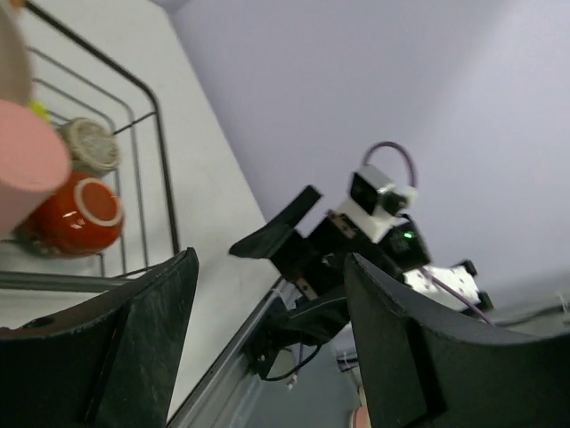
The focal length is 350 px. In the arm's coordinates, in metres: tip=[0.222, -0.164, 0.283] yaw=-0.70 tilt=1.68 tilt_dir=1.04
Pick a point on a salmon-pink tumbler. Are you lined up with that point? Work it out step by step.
Salmon-pink tumbler: pixel (34, 158)
Going straight down, the gripper lands: left of the image
Error right in the image: about -0.080 m (as if seen from straight overhead; perspective puts the point's pixel right of the landing spot)
Error up in the image: about 0.073 m
Image right, in the arm's axes = (cos(yaw), sin(yaw)) = (cos(-0.70), sin(-0.70)) = (0.765, -0.644)
Image up, in the arm's axes = (-sin(yaw), cos(yaw)) = (0.644, 0.765)
Move = error right * image right + error up * image up = -0.080 * (0.765, -0.644) + 0.073 * (0.644, 0.765) = (-0.014, 0.107) m
Target = tip + move = (0.222, -0.164) + (-0.014, 0.107) = (0.208, -0.057) m
Distance to move = sqrt((-0.014)^2 + 0.107^2) = 0.108 m
Lined up (within 0.02 m)? 0.108 >= 0.02, so no
